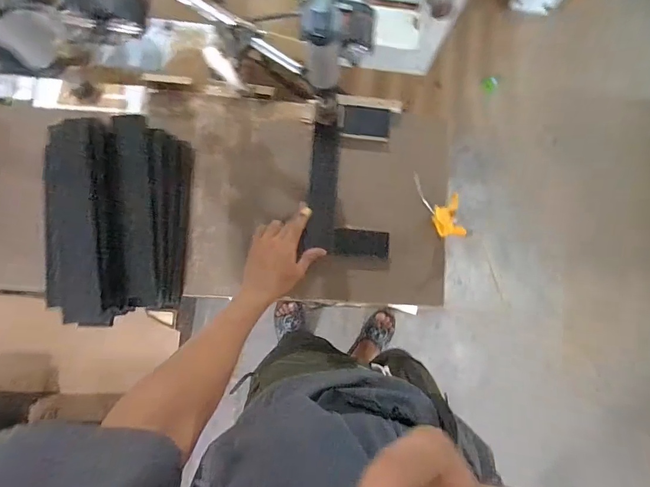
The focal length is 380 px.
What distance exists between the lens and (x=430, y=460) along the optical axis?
11.6 cm

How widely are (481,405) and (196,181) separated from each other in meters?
1.706

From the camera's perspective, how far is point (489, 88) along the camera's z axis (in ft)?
5.346

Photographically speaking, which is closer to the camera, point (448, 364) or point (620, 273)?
point (448, 364)

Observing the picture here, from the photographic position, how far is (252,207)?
0.763 metres

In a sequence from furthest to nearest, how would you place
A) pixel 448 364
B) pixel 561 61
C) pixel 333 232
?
1. pixel 561 61
2. pixel 448 364
3. pixel 333 232

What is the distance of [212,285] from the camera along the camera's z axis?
0.727m

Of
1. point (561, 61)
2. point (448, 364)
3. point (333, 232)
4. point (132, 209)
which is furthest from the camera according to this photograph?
point (561, 61)

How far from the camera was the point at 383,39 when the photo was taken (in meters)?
1.091

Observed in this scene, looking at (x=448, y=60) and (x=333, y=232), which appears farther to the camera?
(x=448, y=60)

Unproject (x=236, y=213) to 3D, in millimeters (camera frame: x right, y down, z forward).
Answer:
(-169, -59, 762)

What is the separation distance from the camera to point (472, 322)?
1797mm

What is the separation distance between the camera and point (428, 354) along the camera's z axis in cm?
156.9

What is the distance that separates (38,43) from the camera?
0.619 meters

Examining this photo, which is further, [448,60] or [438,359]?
[448,60]

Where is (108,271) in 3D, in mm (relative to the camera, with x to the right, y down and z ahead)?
(-316, 41, 598)

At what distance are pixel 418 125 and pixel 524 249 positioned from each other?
4.057 ft

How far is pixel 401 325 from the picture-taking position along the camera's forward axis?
1622mm

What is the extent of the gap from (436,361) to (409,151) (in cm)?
108.0

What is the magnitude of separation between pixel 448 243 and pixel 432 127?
868mm

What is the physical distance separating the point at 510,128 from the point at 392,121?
1168mm

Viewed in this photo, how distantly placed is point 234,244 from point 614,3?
6.130ft

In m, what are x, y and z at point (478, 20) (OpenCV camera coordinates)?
(0.700, -1.016, 1.677)
